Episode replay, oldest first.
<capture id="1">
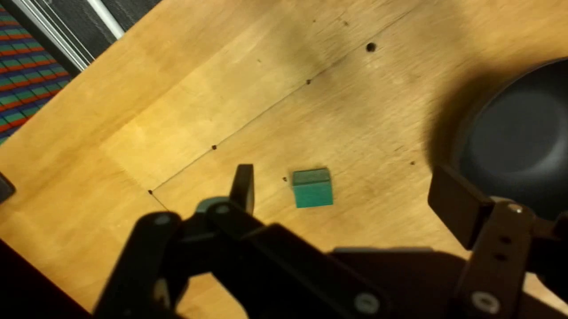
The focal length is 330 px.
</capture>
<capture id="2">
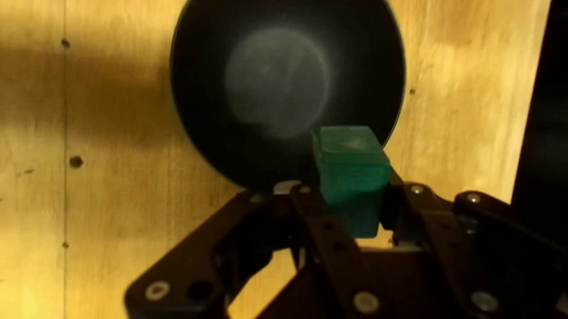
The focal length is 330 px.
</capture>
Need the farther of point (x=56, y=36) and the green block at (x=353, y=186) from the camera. Point (x=56, y=36).
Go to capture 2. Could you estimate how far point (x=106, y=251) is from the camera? 278 mm.
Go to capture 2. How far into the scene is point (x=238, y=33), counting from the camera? 274 mm.
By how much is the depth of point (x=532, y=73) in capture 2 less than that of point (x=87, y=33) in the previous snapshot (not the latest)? 723 mm.
